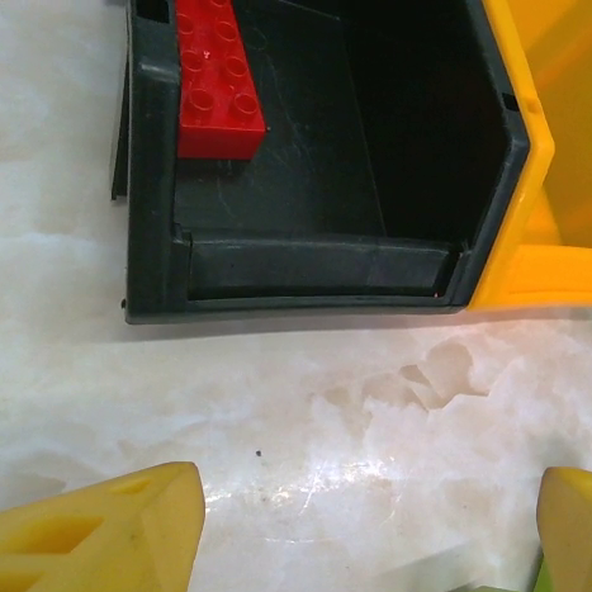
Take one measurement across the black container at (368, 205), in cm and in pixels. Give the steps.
Physical size ≈ 13.0 cm
Edges: (114, 161), (524, 161)
Size in pixels = 524 - 114 = 410 px
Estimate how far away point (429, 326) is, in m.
0.22
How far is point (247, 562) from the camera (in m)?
0.15
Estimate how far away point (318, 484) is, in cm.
17.3
